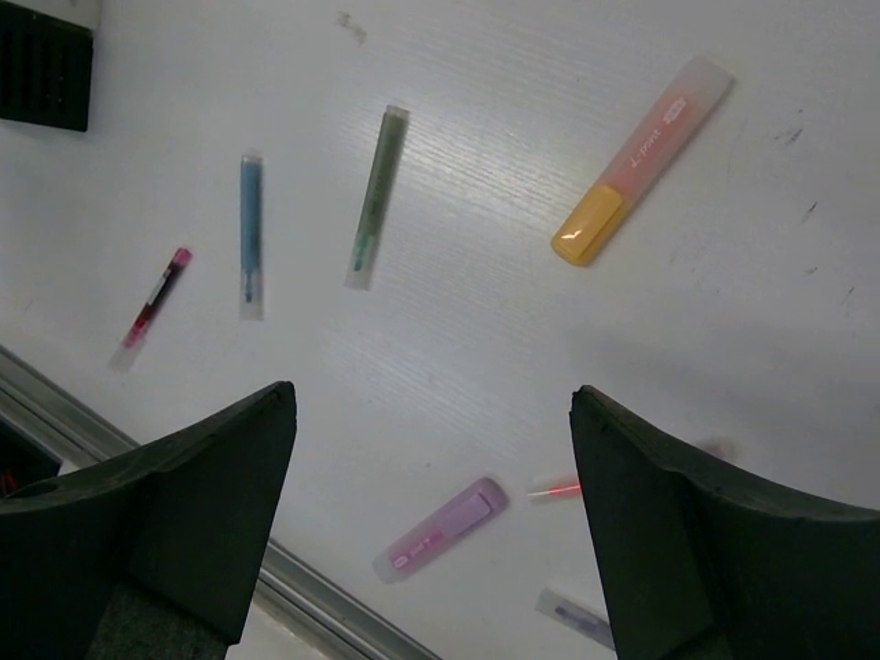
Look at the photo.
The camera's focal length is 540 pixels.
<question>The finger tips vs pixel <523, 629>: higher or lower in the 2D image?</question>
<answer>In the 2D image, the finger tips appear higher than pixel <523, 629>.</answer>
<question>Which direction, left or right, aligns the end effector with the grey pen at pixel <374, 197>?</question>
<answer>From what I can see, left.</answer>
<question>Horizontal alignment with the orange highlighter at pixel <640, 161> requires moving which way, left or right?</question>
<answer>Right, no doubt.</answer>
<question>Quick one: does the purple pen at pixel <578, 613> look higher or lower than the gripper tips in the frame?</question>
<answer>In the frame, the purple pen at pixel <578, 613> appears lower than the gripper tips.</answer>
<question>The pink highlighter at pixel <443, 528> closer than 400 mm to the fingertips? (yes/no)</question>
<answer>yes</answer>
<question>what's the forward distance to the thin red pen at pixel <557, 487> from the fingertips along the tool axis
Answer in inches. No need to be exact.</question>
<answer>2 in or so.</answer>
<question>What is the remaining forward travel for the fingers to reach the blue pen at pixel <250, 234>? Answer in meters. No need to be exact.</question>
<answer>0.22 m more.</answer>
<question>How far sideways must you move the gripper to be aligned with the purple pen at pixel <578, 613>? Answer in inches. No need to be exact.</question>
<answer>Close to 3 in to the right.</answer>
